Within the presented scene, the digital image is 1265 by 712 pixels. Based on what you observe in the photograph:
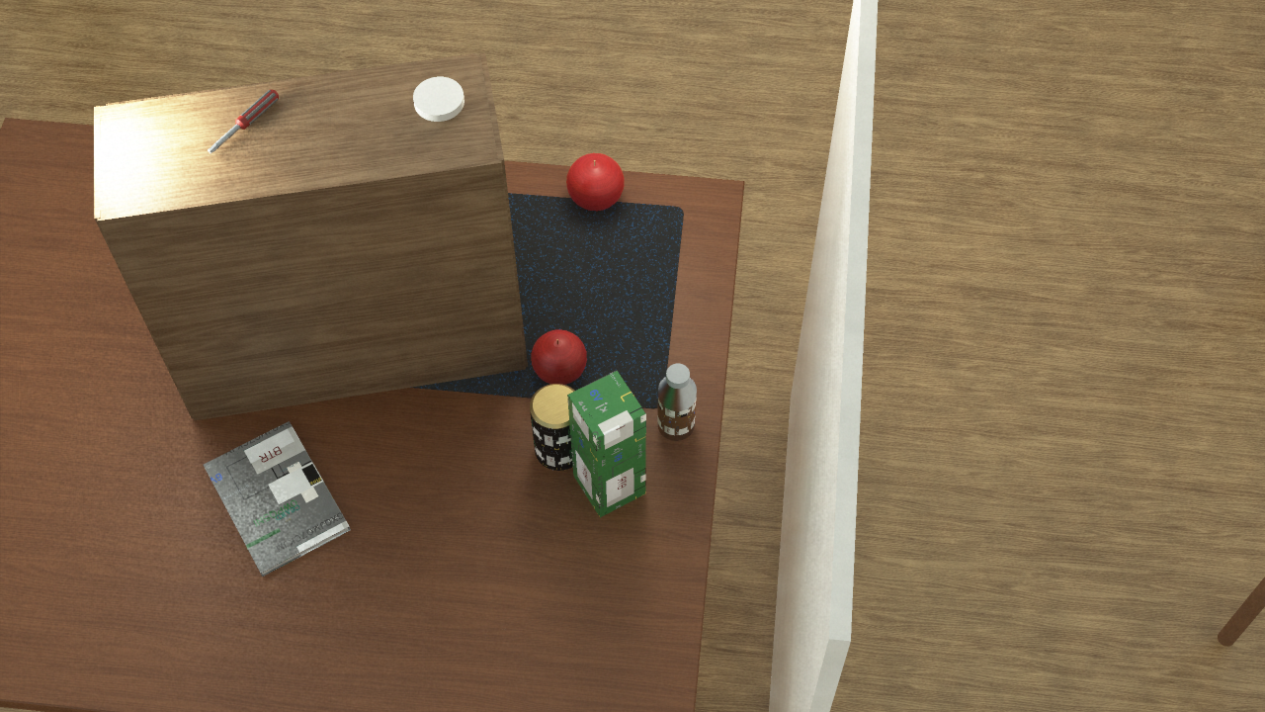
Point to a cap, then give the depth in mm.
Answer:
(438,99), 1838 mm

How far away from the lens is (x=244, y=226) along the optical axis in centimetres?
181.8

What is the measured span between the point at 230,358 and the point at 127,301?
0.30 metres

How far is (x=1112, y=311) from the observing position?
9.808ft

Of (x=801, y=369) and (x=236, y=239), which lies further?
(x=801, y=369)

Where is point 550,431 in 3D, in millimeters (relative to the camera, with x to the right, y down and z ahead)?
(-103, 95, 2012)

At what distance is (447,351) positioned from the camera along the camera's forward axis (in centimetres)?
211.4

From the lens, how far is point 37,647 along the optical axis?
77.93 inches

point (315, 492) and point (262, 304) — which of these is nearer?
point (262, 304)

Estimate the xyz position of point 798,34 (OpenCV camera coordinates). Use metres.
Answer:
(0.349, -0.678, 3.361)

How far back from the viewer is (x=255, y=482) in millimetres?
2086

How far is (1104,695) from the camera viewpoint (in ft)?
8.52

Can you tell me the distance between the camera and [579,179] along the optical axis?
2273 mm

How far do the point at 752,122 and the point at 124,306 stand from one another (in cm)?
143.6

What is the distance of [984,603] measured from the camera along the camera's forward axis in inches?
105.59

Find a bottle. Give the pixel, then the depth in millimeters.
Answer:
(676, 403), 2048 millimeters

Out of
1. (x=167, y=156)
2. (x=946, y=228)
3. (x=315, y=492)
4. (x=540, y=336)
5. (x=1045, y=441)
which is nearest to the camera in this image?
(x=167, y=156)

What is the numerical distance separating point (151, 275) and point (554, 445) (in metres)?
0.54

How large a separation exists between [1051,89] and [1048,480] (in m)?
0.91
